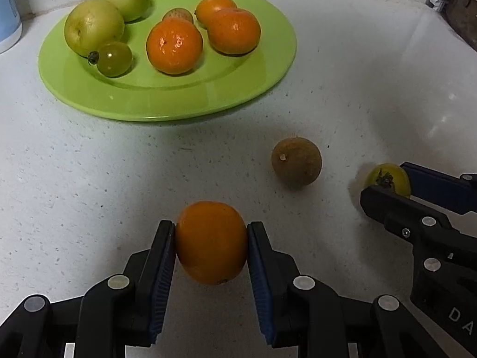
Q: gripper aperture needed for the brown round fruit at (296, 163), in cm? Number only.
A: 2.8
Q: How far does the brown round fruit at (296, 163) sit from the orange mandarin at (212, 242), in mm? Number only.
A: 70
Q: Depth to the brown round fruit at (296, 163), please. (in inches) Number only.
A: 5.8
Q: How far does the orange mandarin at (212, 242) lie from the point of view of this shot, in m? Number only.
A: 0.103
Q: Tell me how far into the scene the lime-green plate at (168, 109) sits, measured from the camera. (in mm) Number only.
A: 168
